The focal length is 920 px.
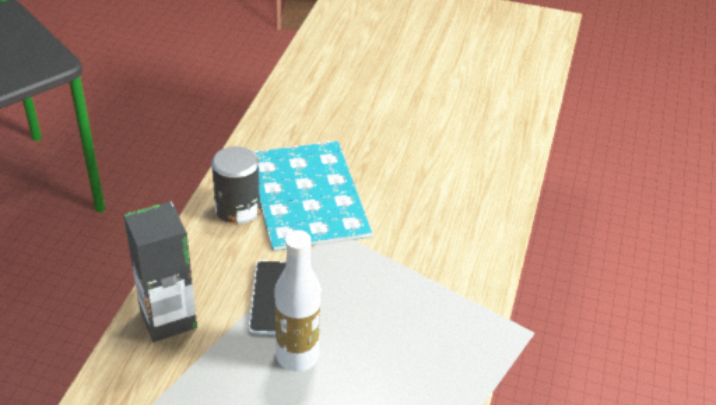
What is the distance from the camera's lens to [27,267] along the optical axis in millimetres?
2266

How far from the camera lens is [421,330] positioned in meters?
1.339

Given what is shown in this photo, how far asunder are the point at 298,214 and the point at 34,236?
1.135 meters

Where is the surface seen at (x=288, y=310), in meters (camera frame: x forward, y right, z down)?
(1.187, -0.090, 0.141)

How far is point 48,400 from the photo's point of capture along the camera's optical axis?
6.500ft

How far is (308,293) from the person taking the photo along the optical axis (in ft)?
3.859

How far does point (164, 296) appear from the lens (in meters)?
1.245

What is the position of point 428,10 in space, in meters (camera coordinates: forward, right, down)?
(1.995, 0.150, -0.412)

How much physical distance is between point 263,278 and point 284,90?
50.0 cm

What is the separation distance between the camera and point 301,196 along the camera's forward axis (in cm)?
152.7

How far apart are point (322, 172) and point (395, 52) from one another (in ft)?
1.354

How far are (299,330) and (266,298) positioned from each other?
0.160m

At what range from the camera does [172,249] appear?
119.5cm

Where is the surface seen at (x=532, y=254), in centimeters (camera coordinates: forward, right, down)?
(239.2, 44.7, 13.5)

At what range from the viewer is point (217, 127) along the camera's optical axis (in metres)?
2.716

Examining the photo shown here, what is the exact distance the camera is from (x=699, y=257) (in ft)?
7.929
